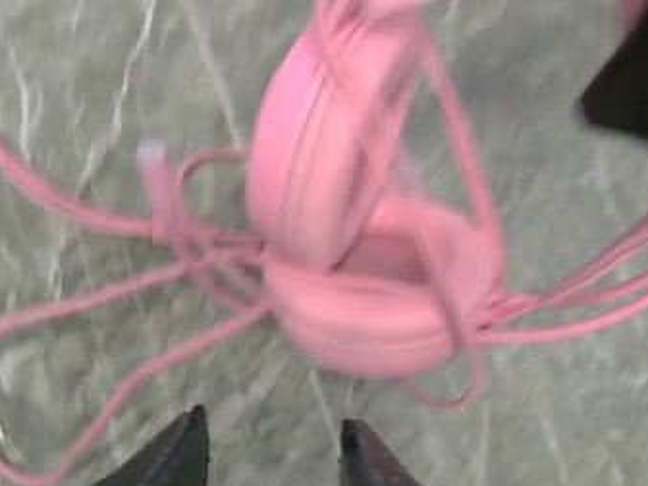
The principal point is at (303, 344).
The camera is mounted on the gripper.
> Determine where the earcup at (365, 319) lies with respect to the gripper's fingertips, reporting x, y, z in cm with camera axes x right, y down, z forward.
(3.1, -2.8, 16.5)
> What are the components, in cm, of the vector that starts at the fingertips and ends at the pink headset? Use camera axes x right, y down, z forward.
(3.7, -4.5, 17.0)
